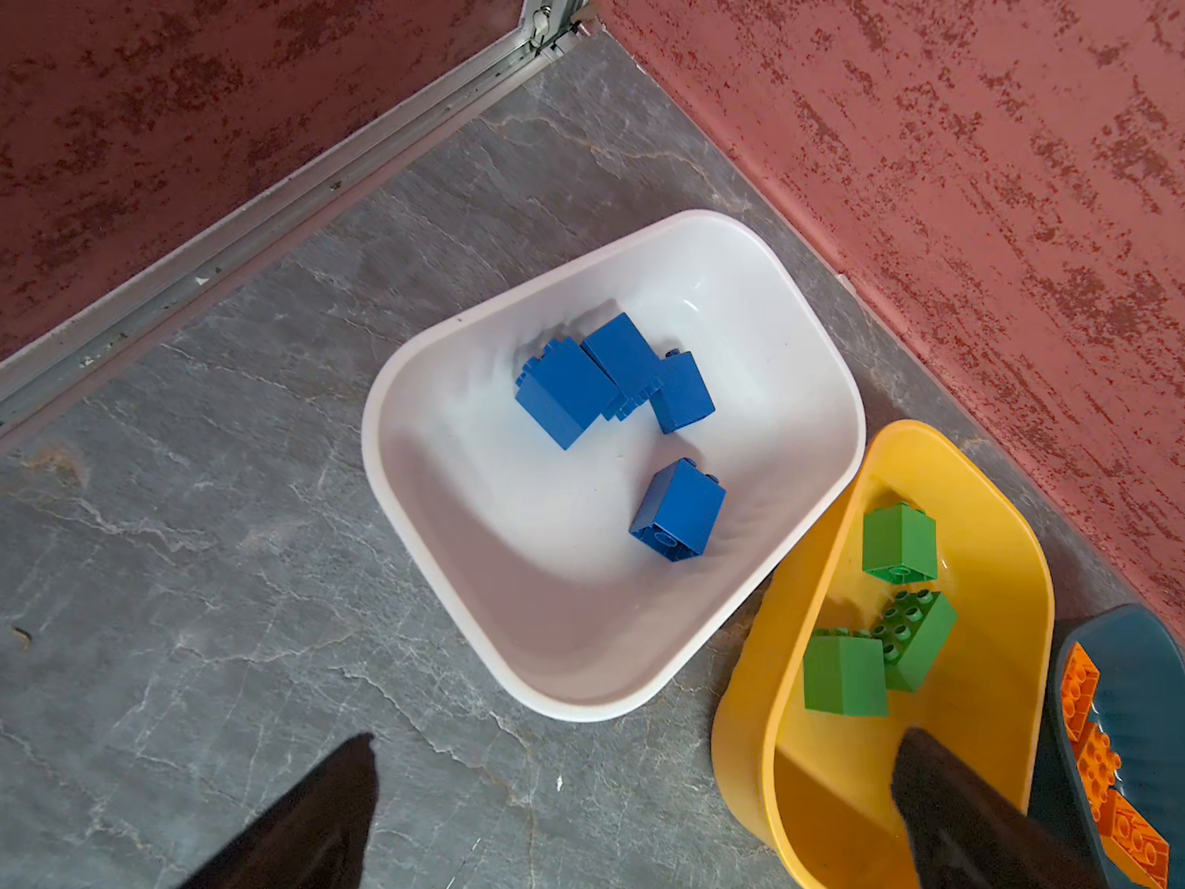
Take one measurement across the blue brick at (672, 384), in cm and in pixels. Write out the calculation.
Physical size ≈ 4.0 cm
Opposite edges: (662, 359), (690, 424)
Apparent size = sqrt((690 - 662)^2 + (424 - 359)^2) = 71 px
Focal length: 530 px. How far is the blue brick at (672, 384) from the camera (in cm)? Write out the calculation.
Distance from the camera = focal length * physical size / apparent size = 530 * 4.0 / 71 = 29.9 cm
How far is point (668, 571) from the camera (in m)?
0.293
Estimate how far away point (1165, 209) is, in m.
0.314
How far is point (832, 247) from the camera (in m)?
0.447
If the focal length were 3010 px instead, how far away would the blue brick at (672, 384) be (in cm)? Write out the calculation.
Distance from the camera = focal length * physical size / apparent size = 3010 * 4.0 / 71 = 169.6 cm
